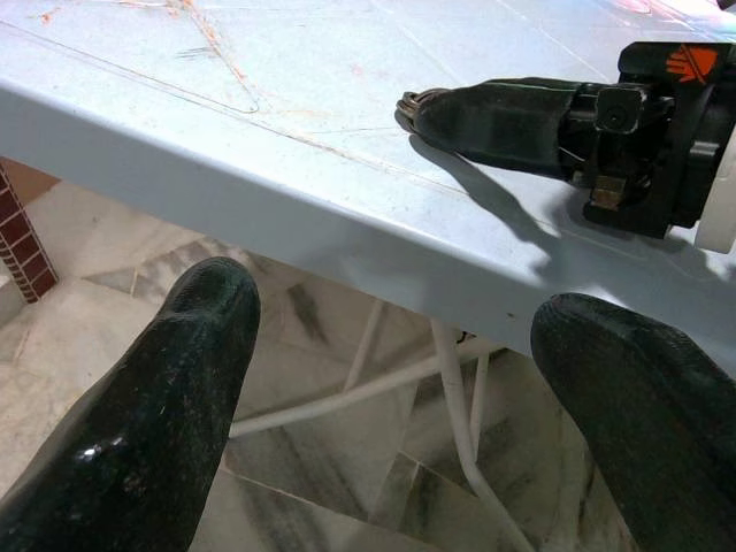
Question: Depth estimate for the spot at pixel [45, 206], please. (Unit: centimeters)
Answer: 95.8

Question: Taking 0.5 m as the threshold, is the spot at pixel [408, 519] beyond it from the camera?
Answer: yes

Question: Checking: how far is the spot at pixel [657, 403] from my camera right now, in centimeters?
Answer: 6.5

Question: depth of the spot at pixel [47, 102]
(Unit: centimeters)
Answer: 16.9

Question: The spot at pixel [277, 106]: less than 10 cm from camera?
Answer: no

